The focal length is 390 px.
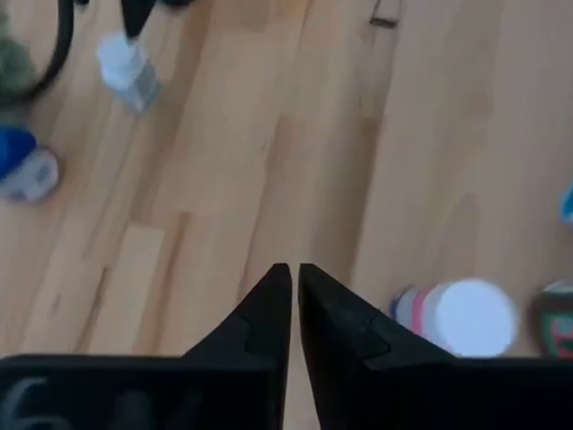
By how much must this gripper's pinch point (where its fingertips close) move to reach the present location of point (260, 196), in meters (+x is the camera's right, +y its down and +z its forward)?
(-0.033, -0.041, 0.323)

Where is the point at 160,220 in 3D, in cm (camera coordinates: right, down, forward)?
(-13.9, 0.6, 41.8)

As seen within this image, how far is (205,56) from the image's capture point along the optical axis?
0.469 m

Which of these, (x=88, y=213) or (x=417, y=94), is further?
(x=88, y=213)

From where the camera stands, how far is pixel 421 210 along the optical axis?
0.286m

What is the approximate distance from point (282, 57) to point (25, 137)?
29.7 centimetres

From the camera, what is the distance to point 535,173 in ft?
0.985

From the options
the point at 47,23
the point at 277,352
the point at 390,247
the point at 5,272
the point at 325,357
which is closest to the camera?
the point at 277,352

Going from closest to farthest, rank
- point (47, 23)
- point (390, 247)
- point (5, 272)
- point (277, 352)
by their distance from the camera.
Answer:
point (277, 352) → point (390, 247) → point (5, 272) → point (47, 23)

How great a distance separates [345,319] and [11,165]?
386 millimetres

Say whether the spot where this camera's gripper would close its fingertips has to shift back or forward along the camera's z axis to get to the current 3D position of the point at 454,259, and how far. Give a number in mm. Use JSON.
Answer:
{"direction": "forward", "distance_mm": 170}

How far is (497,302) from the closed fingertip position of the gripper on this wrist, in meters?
0.135

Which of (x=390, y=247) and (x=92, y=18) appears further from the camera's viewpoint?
(x=92, y=18)

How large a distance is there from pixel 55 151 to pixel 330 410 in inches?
18.04

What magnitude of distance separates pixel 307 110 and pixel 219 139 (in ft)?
0.360

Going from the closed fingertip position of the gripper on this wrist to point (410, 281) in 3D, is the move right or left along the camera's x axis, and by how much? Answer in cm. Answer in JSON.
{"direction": "right", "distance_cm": 8.2}

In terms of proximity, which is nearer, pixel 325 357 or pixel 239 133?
pixel 325 357

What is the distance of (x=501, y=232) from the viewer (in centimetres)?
28.8

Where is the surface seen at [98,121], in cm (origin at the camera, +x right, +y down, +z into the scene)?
(-22.0, -11.0, 44.0)

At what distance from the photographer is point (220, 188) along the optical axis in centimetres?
43.1

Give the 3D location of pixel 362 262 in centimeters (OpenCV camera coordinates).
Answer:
(5.3, 3.3, 27.4)

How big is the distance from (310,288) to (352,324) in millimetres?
22

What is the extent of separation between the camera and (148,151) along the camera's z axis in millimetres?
436

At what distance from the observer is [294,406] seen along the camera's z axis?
15.16 inches

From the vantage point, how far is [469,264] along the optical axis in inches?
11.03

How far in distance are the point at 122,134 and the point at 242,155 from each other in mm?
143

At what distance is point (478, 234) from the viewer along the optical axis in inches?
11.25
